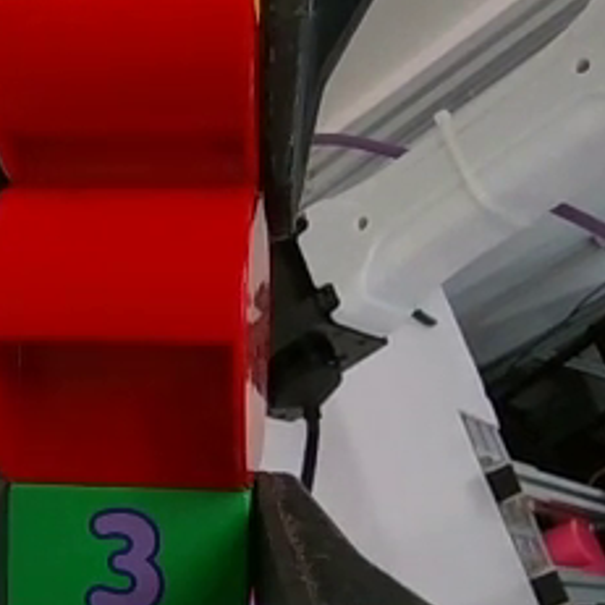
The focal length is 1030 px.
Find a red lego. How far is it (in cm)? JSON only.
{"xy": [119, 302], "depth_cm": 11.5}
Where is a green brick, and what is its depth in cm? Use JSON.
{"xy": [90, 548], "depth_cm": 13.2}
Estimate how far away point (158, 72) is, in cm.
11.7
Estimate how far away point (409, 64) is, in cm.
82.2
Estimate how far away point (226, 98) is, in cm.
11.8
